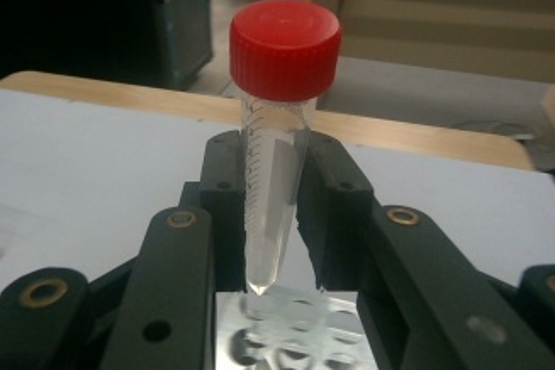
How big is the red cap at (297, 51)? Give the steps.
Real span ≈ 1.9 cm
Edges: (231, 44), (337, 56)
Span in pixels = sqrt((337 - 231)^2 + (56 - 44)^2) = 107 px
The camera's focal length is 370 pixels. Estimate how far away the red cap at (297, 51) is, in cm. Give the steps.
Distance = focal length * real span / span in pixels = 370 * 1.9 / 107 = 6.6 cm
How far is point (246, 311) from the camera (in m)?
0.194
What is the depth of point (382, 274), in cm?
6.8
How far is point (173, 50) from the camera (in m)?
1.707
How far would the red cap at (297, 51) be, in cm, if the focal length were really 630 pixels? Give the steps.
Distance = focal length * real span / span in pixels = 630 * 1.9 / 107 = 11.2 cm
